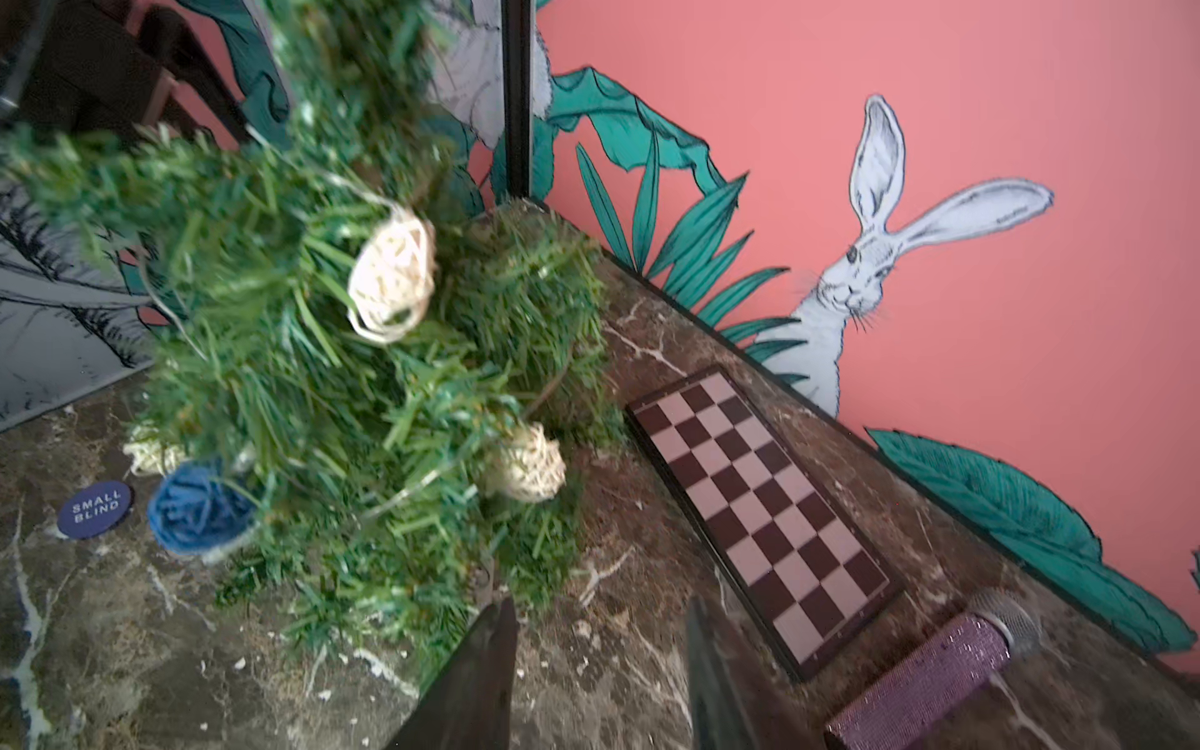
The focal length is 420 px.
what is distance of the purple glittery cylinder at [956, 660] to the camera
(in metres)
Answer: 0.358 metres
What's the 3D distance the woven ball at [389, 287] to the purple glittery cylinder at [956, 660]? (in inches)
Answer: 19.8 inches
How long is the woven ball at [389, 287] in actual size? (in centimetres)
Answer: 3.6 centimetres
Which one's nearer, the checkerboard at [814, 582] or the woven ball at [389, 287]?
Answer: The woven ball
